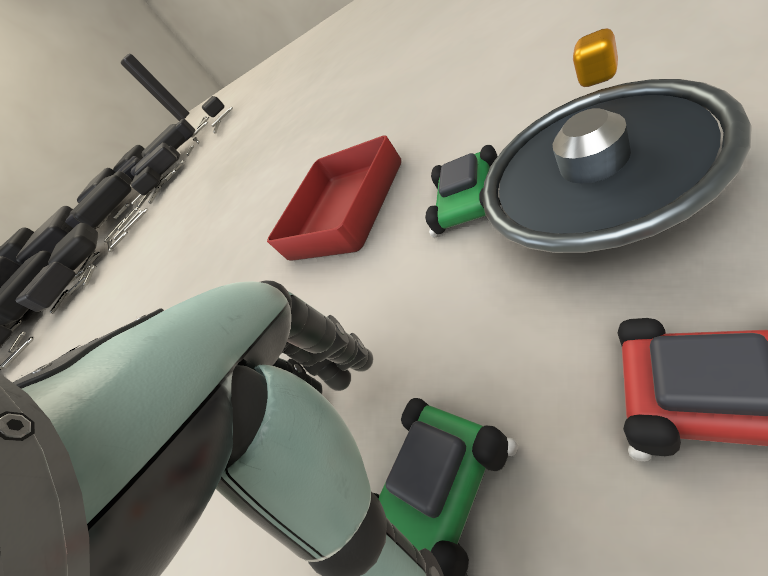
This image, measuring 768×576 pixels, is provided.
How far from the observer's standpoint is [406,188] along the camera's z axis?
0.384 meters

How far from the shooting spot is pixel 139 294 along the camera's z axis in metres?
0.637

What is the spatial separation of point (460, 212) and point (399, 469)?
0.184 meters

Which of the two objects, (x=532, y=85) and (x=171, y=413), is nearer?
(x=171, y=413)

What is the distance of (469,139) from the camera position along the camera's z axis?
1.229 feet

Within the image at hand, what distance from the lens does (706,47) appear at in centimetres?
27.8

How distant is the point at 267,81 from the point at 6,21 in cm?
206.0

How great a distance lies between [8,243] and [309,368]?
4.393 ft

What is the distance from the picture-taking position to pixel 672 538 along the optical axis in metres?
0.143

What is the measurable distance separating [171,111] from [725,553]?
2068 mm

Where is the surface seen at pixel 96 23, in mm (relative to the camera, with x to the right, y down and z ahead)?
(-1755, -1615, 2399)

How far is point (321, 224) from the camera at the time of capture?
0.430 metres

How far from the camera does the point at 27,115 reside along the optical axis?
2.129 metres

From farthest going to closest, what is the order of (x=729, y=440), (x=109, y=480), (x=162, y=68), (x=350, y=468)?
(x=162, y=68)
(x=729, y=440)
(x=350, y=468)
(x=109, y=480)

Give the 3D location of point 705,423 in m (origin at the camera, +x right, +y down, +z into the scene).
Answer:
(0.117, 0.049, 0.142)

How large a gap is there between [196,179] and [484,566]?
0.947m

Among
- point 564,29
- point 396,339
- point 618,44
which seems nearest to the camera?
point 396,339

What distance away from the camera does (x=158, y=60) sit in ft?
8.773

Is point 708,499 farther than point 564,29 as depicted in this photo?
No

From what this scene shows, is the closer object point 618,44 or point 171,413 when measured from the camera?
point 171,413

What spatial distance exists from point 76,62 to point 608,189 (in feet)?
10.253

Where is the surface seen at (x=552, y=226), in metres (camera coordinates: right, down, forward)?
(0.091, -0.033, 0.212)

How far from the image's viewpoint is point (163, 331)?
7.9cm
